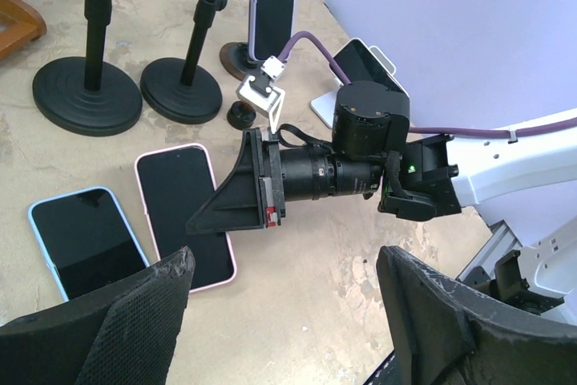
Question: Sideways adjustment for the phone located at (x=91, y=250)? Tell me briefly.
Answer: About 20.4 cm to the left.

Question: Give the along-axis distance from the fingertip plane to the phone located at (x=91, y=250). Tell me briefly.
Answer: Looks like 10.3 cm.

